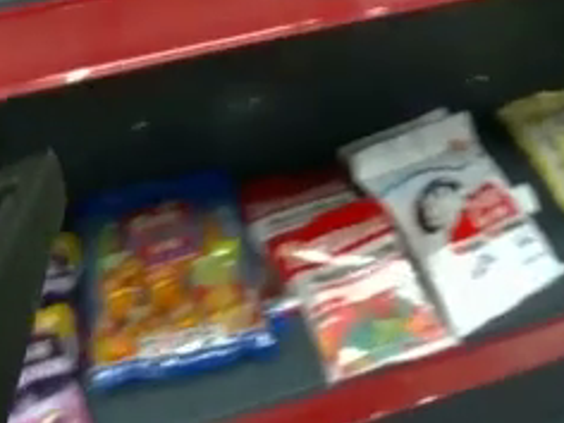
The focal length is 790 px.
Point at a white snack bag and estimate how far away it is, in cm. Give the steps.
Location: (426, 170)
Opposite edges: (402, 132), (514, 305)
Span in pixels = √((514 − 402)² + (305 − 132)²) = 206 px
True span ≈ 19.9 cm
Distance from the camera = focal length × true span / span in pixels = 790 × 19.9 / 206 = 76.3 cm
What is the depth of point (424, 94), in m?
0.85
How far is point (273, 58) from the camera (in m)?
0.77
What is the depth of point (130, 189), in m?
0.79
